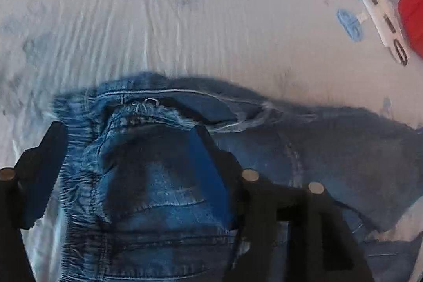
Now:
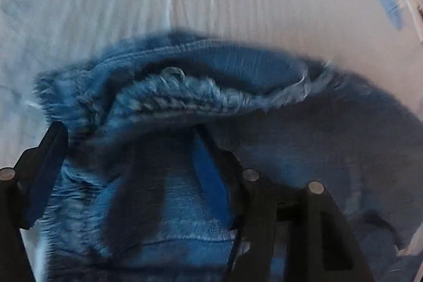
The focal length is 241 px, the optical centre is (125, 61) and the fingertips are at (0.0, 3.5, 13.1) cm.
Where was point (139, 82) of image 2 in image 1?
[127, 106]
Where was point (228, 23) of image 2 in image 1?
[190, 57]
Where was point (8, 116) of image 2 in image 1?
[34, 127]
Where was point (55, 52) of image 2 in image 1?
[66, 81]
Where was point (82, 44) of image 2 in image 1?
[86, 76]
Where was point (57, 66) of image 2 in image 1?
[69, 91]
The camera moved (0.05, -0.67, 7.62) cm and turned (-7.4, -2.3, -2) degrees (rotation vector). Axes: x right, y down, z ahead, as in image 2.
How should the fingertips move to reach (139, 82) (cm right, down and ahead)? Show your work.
Match in image 1: (127, 106)
Lens distortion: small
With the camera's turn undone = (127, 106) rotated by (7.4, 2.3, 2) degrees = (136, 75)
Disparity in y = 75 − 82 = -7 px, too small to triangulate
Estimated depth ≈ 12.5 cm
Right of the camera = (x − centre x) × depth / focal length = (139 − 125) × 12.5 / 241 = 0.7 cm
Down from the camera = (y − centre y) × depth / focal length = (82 − 61) × 12.5 / 241 = 1.1 cm
From the fingertips = (right, down, depth) − fingertips = (0.7, 1.1, 12.5) − (0.0, 3.5, 13.1) = (0.7, -2.4, -0.6) cm
Would the fingertips close on that exact spot? no
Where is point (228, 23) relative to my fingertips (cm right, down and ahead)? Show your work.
Match in image 1: (190, 57)
Lens distortion: too large to triangulate
Estimated depth ≈ 18.0 cm
Right of the camera ≈ 8.3 cm
Down from the camera ≈ -3.1 cm
From the fingertips = (right, down, depth) − fingertips = (8.3, -3.1, 18.0) − (0.0, 3.5, 13.1) = (8.3, -6.6, 4.9) cm
Would the fingertips close on that exact spot? no
